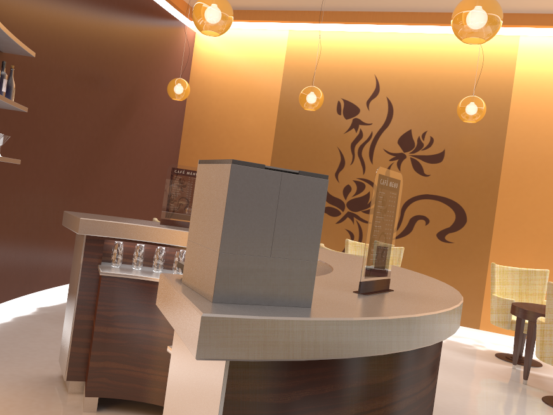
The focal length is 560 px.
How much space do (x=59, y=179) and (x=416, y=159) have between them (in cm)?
451

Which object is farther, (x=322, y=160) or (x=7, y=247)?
(x=322, y=160)

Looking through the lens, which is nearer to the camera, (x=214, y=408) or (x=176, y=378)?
(x=214, y=408)

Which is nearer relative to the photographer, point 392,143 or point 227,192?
point 227,192

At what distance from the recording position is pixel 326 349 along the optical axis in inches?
52.6

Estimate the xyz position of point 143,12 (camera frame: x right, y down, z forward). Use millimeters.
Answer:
(-1730, -2527, 7204)

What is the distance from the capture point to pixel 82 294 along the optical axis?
3.44 meters

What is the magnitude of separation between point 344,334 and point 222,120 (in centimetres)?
737

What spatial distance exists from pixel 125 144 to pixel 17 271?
97.6 inches

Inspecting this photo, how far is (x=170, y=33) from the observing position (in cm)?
797

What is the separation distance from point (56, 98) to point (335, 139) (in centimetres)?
384

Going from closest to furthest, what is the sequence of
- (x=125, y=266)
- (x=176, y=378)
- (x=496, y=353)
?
(x=176, y=378), (x=125, y=266), (x=496, y=353)

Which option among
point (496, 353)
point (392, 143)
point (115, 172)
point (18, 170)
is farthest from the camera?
point (392, 143)

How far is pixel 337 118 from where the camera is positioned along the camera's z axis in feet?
26.0

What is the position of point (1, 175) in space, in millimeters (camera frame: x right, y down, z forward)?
(-2339, -273, 4710)

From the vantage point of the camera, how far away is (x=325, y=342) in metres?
1.33

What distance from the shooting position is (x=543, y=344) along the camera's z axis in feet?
15.5

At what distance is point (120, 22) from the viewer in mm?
6706

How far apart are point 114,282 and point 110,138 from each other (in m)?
3.98

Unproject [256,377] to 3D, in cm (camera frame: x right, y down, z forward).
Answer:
(-5, 39, 131)

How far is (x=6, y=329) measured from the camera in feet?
15.1

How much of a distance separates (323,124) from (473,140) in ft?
6.61

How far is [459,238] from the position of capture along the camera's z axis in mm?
7373
